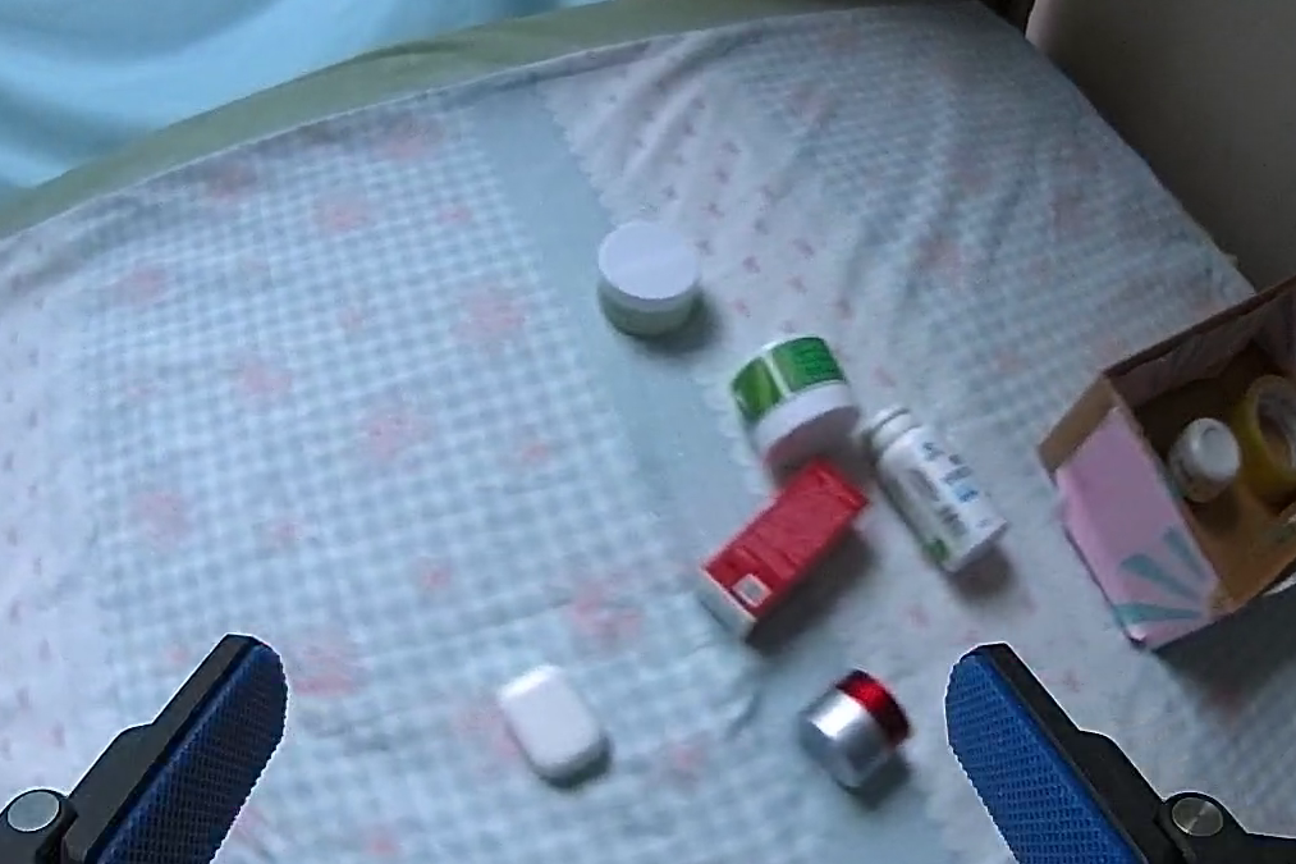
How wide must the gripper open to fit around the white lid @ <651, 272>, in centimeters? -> 6.7 centimeters.
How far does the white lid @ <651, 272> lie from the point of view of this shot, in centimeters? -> 51.7 centimeters.
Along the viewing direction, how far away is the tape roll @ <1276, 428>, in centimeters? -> 50.4 centimeters.
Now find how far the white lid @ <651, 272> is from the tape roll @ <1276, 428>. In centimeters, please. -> 55.4 centimeters.
